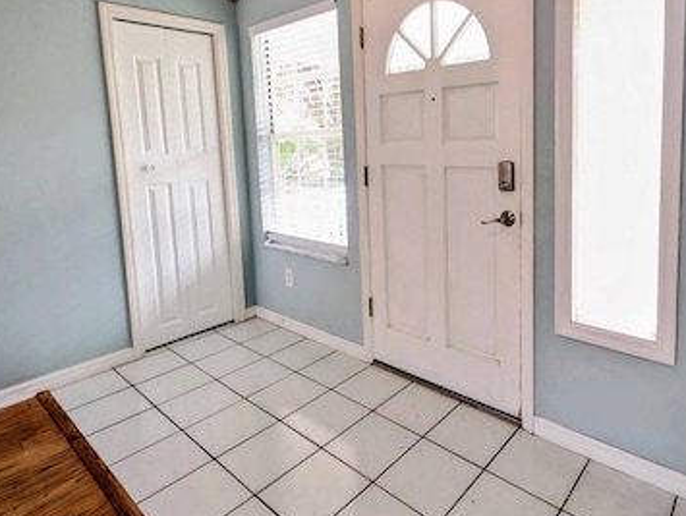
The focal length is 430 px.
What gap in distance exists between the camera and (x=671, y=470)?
1.52 meters

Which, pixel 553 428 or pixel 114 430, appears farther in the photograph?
pixel 114 430

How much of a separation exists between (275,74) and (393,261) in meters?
1.53

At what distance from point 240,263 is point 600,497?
100 inches

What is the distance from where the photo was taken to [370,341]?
265cm

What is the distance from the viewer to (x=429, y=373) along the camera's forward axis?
2.35 m

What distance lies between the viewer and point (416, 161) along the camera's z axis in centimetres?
209

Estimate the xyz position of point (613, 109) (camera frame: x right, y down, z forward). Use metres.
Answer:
(1.00, -0.54, 1.37)

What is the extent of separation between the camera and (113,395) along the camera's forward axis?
2.72 meters

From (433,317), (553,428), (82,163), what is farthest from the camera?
(82,163)

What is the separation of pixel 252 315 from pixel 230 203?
0.87 meters

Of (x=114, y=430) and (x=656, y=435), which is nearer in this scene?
(x=656, y=435)

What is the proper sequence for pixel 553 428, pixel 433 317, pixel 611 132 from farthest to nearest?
1. pixel 433 317
2. pixel 553 428
3. pixel 611 132

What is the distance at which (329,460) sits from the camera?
1.98 meters

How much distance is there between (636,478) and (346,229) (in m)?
1.78

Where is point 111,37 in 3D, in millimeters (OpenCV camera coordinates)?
(-1283, -1288, 2581)

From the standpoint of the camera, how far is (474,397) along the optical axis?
7.06ft

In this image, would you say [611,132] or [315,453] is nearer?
[611,132]

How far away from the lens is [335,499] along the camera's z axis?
5.86 feet

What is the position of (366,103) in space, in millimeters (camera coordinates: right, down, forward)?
(147, -854, 2266)

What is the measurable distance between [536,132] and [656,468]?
132cm

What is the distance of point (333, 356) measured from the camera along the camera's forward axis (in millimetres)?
2825

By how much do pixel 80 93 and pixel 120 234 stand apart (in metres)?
0.83
